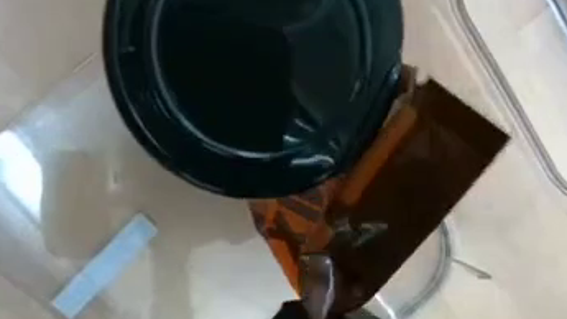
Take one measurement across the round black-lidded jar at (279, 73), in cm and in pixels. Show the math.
Real size ≈ 4.4 cm
Edges: (107, 73), (398, 73)
Size in the image = 398 - 107 = 291 px
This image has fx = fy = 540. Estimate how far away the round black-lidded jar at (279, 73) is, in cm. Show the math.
Distance = focal length * real size / size in the image = 540 * 4.4 / 291 = 8.2 cm
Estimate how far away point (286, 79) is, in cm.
8.1
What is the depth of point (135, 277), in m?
0.191
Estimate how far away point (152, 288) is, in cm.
19.3
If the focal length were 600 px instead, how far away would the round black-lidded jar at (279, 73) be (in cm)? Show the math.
Distance = focal length * real size / size in the image = 600 * 4.4 / 291 = 9.1 cm
